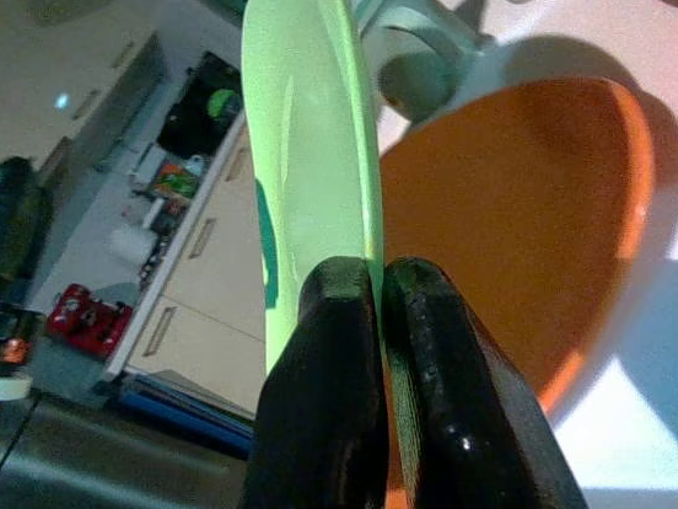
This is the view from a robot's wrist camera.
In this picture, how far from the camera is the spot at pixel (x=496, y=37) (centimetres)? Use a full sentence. The range from the camera to the spot at pixel (x=496, y=37) is 33.0 centimetres.
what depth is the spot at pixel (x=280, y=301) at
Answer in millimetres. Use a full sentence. Relative to the camera, the spot at pixel (x=280, y=301) sits at a depth of 214 millimetres.
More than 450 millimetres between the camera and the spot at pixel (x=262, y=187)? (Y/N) N
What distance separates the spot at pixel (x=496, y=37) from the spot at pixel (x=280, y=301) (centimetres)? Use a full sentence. Measured in 3D, the distance from the spot at pixel (x=496, y=37) to the spot at pixel (x=280, y=301) is 24.2 centimetres.
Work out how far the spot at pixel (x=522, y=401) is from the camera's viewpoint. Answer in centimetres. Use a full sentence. In this image, the depth of the spot at pixel (x=522, y=401) is roughly 6.5 centimetres.
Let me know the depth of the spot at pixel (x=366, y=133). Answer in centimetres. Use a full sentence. Looking through the camera, the spot at pixel (x=366, y=133) is about 9.2 centimetres away.
